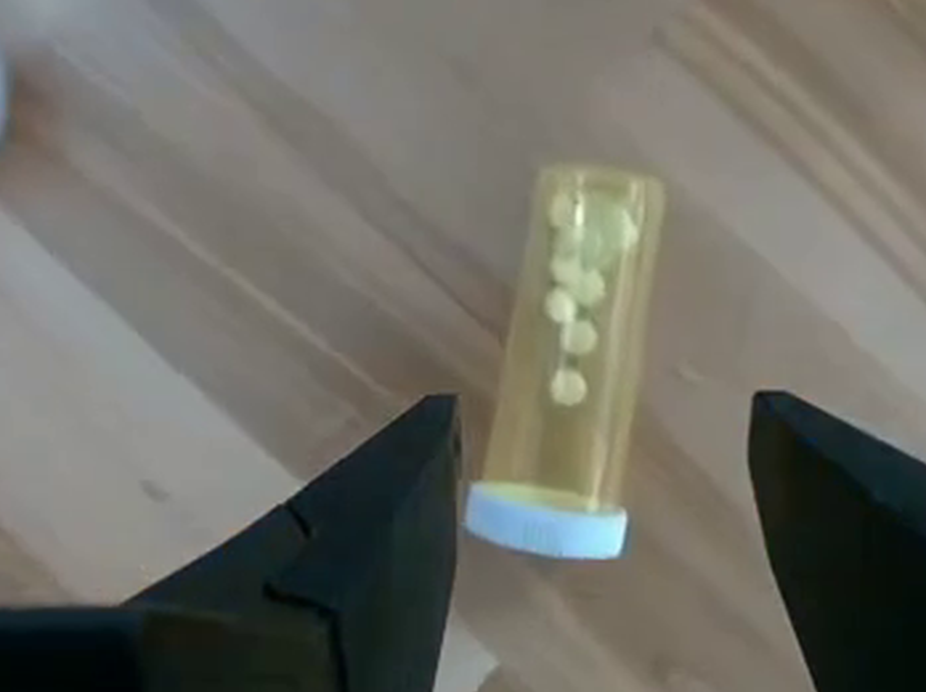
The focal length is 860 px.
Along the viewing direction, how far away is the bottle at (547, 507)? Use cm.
14.9 cm

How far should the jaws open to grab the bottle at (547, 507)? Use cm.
2.5 cm

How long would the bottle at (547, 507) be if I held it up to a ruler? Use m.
0.070 m

